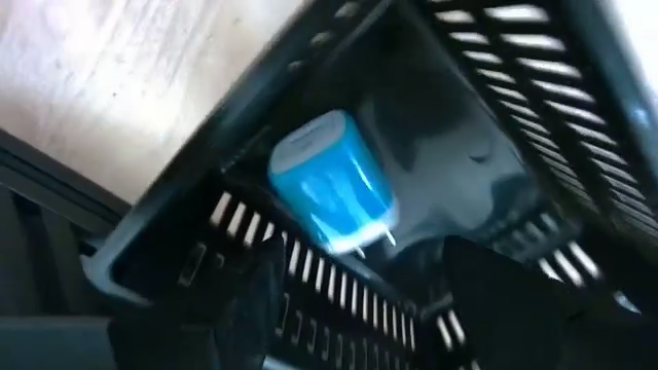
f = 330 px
Input: Determine whether the surface at (60, 144) is located at a distance greater than 9 inches from the camera. Return JSON.
Output: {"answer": false}
Input: the depth at the surface at (162, 247), in inches? Return JSON.
Output: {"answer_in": 3.4}
Input: Is the surface at (75, 298) in excess of 7 inches from the lens? Return JSON.
Output: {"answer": false}
